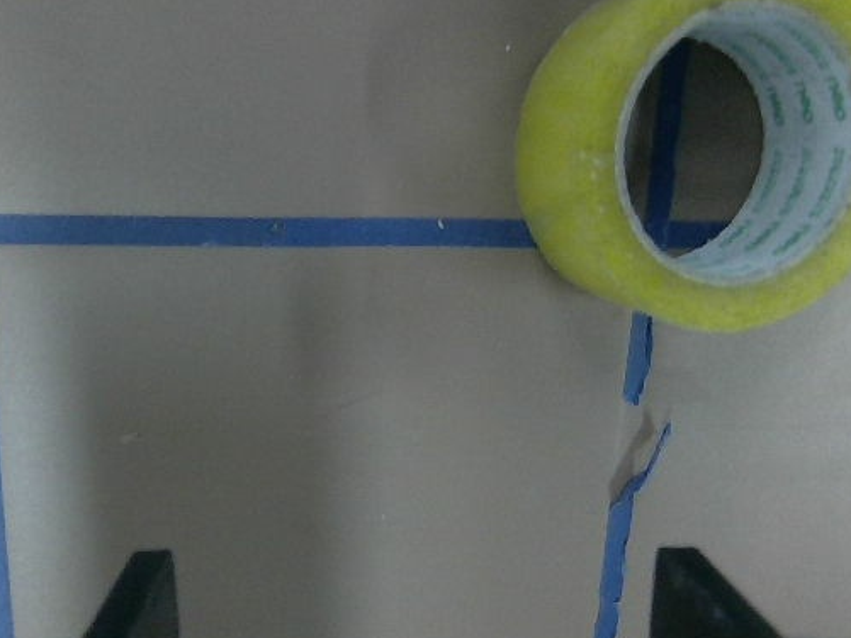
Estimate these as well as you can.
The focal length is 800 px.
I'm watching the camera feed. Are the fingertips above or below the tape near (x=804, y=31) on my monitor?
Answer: In the photo, the fingertips are below the tape near (x=804, y=31).
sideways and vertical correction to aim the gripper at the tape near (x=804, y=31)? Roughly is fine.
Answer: Slide 0.12 metres right and 0.12 metres up.
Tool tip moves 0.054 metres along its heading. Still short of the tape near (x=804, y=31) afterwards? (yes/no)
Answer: Yes.
